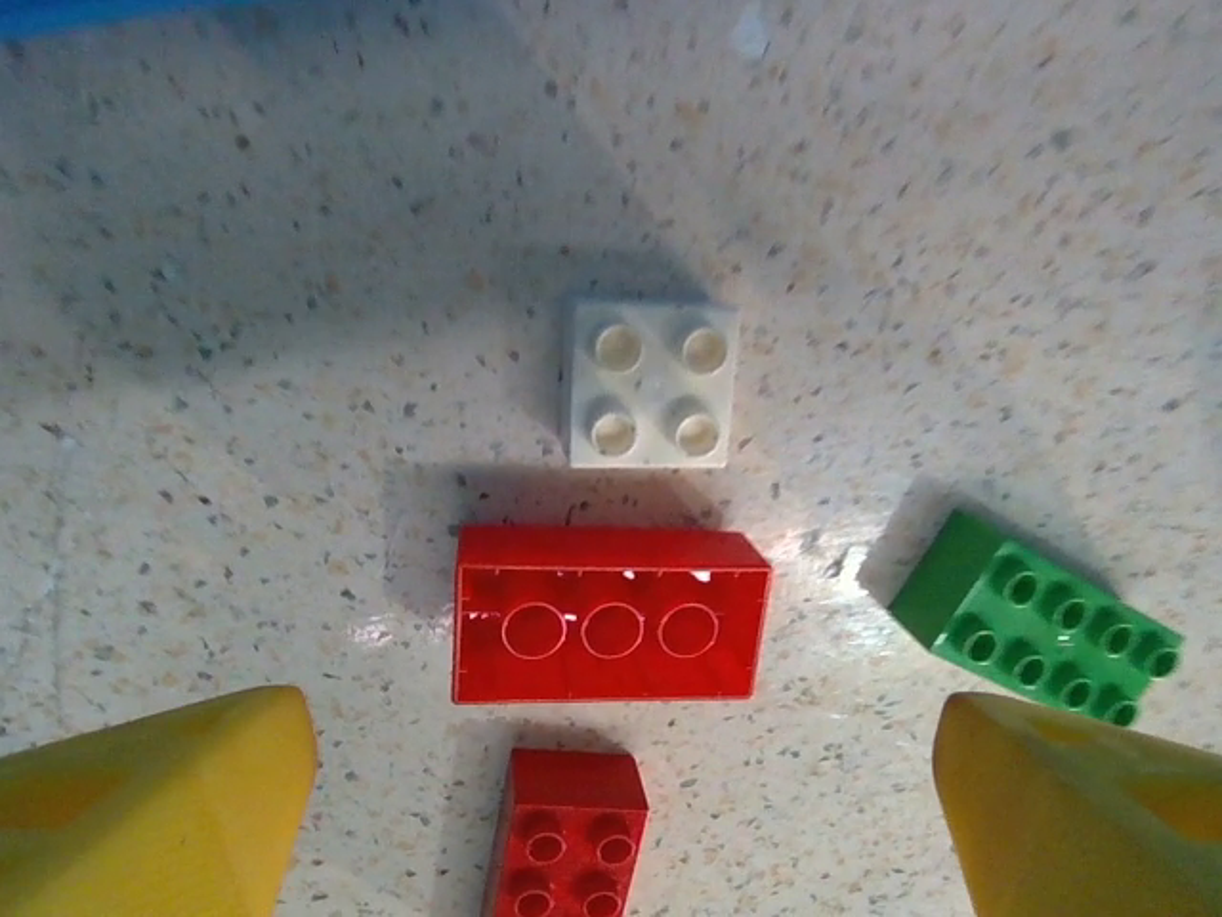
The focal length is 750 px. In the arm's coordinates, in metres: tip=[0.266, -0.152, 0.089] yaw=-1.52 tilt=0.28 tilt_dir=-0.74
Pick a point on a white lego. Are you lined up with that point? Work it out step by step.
White lego: pixel (650, 383)
Where the gripper would land: (564, 553)
Error right in the image: about 0.017 m
Error up in the image: about 0.033 m
Image right, in the arm's axes = (cos(yaw), sin(yaw)) = (cos(-1.52), sin(-1.52)) = (0.051, -0.999)
Image up, in the arm's axes = (-sin(yaw), cos(yaw)) = (0.999, 0.051)
Move = error right * image right + error up * image up = 0.017 * (0.051, -0.999) + 0.033 * (0.999, 0.051) = (0.034, -0.015) m
Goal = tip + move = (0.266, -0.152) + (0.034, -0.015) = (0.300, -0.167) m
Distance to move = sqrt(0.034^2 + (-0.015)^2) = 0.037 m
Lined up (within 0.02 m)? 0.037 >= 0.02, so no
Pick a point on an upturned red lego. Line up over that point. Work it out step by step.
Upturned red lego: pixel (611, 614)
Where the gripper would land: (564, 553)
Error right in the image: about 0.010 m
Error up in the image: about -0.016 m
Image right, in the arm's axes = (cos(yaw), sin(yaw)) = (cos(-1.52), sin(-1.52)) = (0.051, -0.999)
Image up, in the arm's axes = (-sin(yaw), cos(yaw)) = (0.999, 0.051)
Move = error right * image right + error up * image up = 0.010 * (0.051, -0.999) + (-0.016) * (0.999, 0.051) = (-0.015, -0.011) m
Goal = tip + move = (0.266, -0.152) + (-0.015, -0.011) = (0.251, -0.163) m
Distance to move = sqrt((-0.015)^2 + (-0.011)^2) = 0.019 m
Lined up before the move (within 0.02 m)? 0.019 < 0.02, so yes
